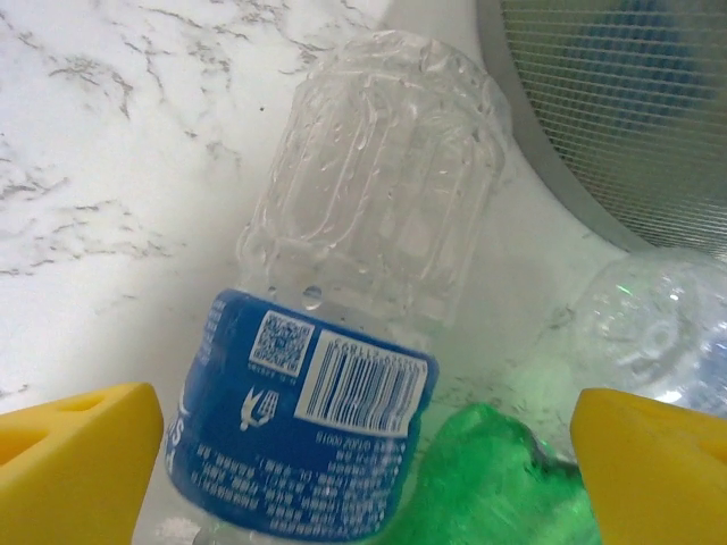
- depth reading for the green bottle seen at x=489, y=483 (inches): 4.7
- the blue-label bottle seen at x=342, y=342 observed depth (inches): 3.7
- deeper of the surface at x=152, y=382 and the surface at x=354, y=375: surface at x=152, y=382
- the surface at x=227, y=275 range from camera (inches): 5.9
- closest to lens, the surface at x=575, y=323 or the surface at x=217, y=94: surface at x=217, y=94
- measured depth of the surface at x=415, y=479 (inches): 6.1
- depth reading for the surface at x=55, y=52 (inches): 5.5
